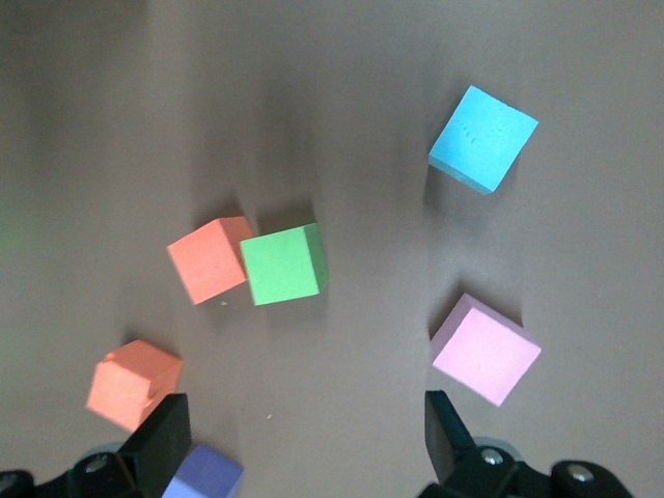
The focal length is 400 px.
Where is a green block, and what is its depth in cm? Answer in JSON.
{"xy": [284, 261], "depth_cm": 34.8}
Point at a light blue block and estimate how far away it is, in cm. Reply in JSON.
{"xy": [485, 135], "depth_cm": 30.4}
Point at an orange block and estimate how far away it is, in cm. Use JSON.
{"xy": [135, 378], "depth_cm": 39.4}
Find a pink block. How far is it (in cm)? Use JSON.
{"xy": [482, 350], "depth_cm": 31.9}
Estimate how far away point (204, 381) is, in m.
0.44
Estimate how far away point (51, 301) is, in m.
0.48
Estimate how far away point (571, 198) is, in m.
0.35
